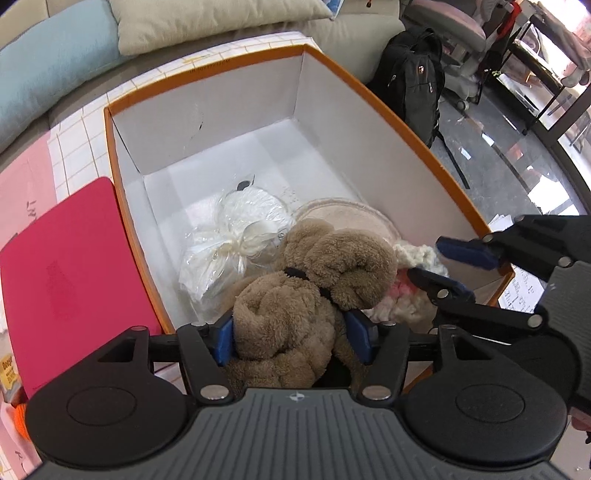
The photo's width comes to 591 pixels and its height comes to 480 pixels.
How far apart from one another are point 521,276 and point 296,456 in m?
0.74

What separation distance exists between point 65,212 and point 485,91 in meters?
2.07

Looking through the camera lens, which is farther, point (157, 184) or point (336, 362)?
point (157, 184)

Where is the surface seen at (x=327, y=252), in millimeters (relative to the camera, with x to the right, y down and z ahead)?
(15, 3, 136)

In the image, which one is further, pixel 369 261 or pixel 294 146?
pixel 294 146

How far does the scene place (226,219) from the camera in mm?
212

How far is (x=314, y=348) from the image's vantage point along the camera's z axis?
4.81 inches

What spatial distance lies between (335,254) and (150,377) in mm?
99

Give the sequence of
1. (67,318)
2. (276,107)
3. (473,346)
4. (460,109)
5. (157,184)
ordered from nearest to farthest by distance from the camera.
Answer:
1. (473,346)
2. (67,318)
3. (157,184)
4. (276,107)
5. (460,109)

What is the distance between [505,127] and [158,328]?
1.82 meters

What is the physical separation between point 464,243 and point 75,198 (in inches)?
10.39

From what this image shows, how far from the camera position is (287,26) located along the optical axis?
1.529ft

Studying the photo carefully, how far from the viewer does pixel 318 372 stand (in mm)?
122

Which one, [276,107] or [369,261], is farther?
[276,107]

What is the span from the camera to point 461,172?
92.3cm

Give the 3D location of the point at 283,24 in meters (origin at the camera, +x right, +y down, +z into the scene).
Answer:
(-0.029, -0.485, 0.457)

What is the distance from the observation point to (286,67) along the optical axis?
0.828ft

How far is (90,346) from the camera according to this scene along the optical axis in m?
0.11

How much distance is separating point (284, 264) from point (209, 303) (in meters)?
0.07

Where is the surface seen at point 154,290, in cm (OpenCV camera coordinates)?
(-7.8, 2.4, 13.7)

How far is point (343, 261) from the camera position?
0.13 meters

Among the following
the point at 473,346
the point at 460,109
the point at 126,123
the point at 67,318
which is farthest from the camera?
the point at 460,109

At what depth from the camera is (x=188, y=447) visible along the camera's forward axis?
1.58 inches
